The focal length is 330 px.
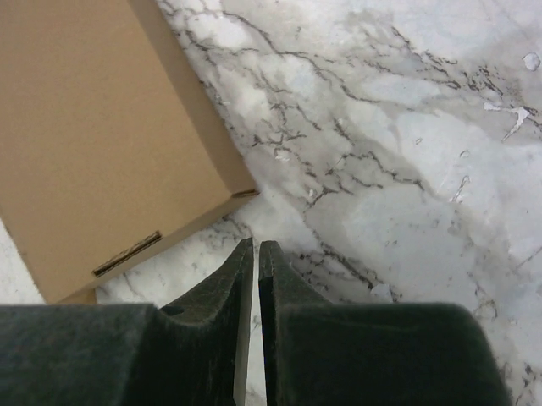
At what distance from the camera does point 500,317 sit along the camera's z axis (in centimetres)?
14.0

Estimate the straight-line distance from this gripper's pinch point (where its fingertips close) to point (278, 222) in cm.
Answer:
2.2

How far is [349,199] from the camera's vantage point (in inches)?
6.03

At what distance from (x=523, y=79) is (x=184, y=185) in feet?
0.458

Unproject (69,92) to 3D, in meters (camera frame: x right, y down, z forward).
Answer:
(-0.095, -0.052, 0.155)

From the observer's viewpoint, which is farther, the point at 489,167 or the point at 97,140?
the point at 97,140

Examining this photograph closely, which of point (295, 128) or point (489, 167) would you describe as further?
point (295, 128)

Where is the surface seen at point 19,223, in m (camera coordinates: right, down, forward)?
(-0.138, 0.010, 0.180)

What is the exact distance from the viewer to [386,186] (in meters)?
0.147

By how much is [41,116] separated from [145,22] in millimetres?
72

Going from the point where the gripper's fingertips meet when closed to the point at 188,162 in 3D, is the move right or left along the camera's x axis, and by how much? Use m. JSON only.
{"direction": "left", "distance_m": 0.028}

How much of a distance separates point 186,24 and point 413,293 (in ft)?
0.557

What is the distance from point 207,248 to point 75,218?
67 mm

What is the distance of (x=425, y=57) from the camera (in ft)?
0.441

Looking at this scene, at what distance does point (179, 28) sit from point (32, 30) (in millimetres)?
68

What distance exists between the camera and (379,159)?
0.146 m

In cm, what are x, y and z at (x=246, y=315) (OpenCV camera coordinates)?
(-0.8, 3.5, 10.5)

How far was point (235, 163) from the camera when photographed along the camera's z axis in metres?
0.155

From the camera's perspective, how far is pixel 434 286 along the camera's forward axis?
0.147 m

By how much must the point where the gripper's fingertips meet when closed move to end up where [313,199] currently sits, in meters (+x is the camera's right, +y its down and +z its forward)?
(0.026, -0.021, 0.009)

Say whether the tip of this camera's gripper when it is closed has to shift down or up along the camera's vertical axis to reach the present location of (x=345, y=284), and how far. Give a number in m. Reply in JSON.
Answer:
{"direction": "down", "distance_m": 0.020}

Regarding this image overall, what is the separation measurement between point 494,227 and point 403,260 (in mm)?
38

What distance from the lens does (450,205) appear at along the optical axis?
14.0 cm

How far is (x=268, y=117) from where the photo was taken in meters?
0.159
